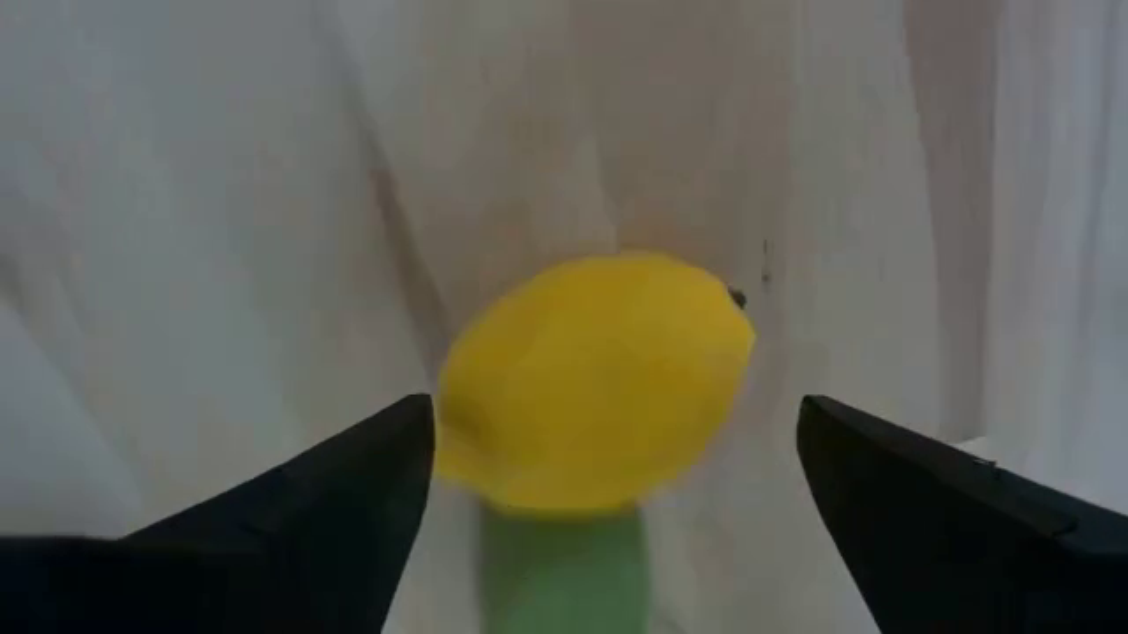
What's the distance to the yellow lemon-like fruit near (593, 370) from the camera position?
12.1 cm

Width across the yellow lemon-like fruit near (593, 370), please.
6.8 cm

